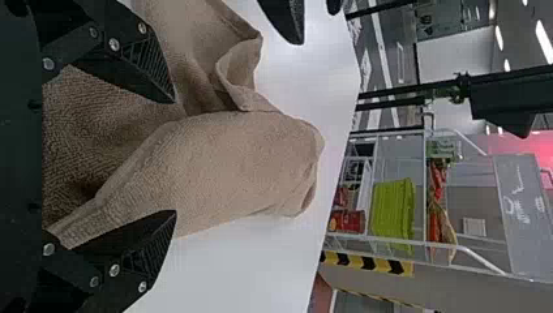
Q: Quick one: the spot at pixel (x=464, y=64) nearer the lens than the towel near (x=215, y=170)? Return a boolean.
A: False
